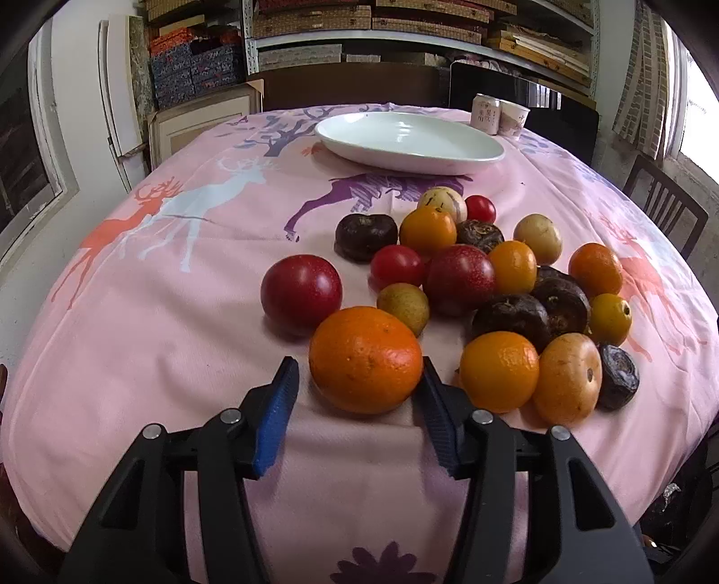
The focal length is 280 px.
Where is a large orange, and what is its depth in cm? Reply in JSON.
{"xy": [365, 359], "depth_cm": 9.3}
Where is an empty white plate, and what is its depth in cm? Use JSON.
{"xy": [407, 142], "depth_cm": 35.8}
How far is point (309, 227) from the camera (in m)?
0.210
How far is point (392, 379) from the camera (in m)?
0.093
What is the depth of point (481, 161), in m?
0.239
